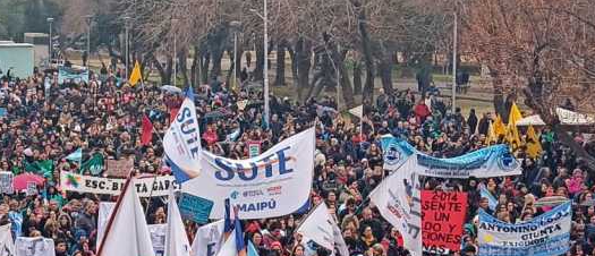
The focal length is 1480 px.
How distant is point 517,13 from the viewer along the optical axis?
27.8 metres

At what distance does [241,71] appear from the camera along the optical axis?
215ft

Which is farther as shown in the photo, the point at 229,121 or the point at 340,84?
the point at 340,84

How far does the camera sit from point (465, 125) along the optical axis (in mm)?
35828

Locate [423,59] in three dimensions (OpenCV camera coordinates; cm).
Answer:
(444, -242, 5246)

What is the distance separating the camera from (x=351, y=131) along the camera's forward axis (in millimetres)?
31454

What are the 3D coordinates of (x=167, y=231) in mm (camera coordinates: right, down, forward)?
(-1005, 800, 11373)

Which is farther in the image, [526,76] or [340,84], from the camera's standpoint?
[340,84]

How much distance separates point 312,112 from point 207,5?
1070 cm

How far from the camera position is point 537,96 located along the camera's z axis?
88.2ft

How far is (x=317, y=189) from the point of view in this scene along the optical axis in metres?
22.3

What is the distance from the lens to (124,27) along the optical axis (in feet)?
205

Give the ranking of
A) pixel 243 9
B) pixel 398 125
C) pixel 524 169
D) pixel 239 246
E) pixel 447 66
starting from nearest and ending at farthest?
pixel 239 246
pixel 524 169
pixel 398 125
pixel 243 9
pixel 447 66

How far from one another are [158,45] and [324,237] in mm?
43757

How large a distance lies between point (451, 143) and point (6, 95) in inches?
663

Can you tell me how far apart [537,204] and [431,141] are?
36.2 ft

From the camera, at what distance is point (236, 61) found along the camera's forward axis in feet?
216

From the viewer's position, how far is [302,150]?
15.9m

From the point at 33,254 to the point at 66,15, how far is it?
62011 mm

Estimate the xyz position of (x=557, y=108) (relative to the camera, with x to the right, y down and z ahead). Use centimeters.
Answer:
(491, -37, 2818)

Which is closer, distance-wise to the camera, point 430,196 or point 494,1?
point 430,196

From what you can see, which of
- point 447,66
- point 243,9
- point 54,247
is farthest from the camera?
point 447,66

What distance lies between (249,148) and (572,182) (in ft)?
17.6
